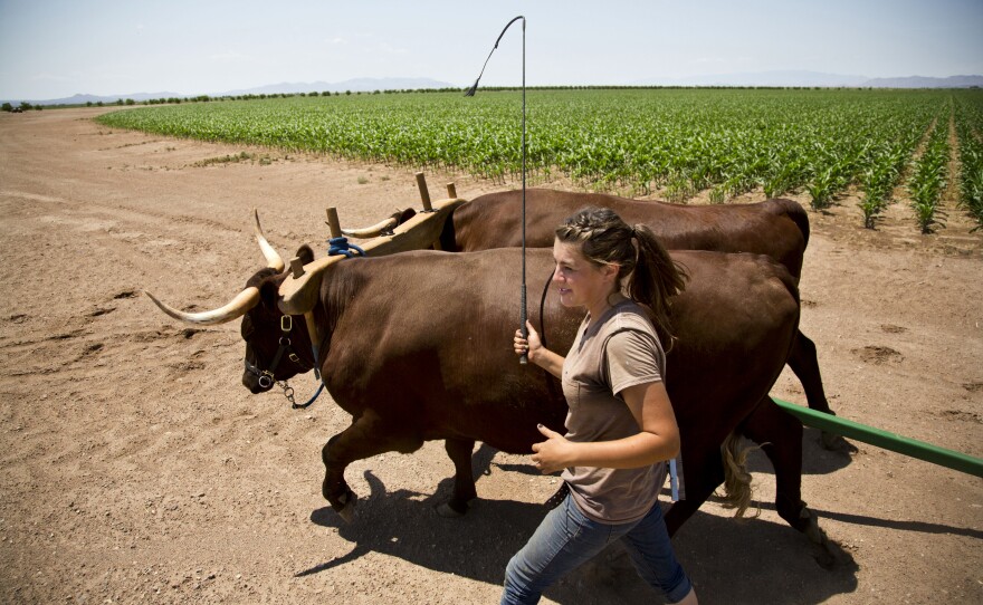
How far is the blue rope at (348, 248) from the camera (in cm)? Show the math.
Opposite edges: (327, 250), (365, 252)
Real size ~ 25.7 cm
Size in the image = sqrt((365 - 327)**2 + (252 - 250)**2) = 38 px
Focal length ~ 550 px
Distance from the camera = focal length * real size / size in the image = 550 * 25.7 / 38 = 372.0 cm
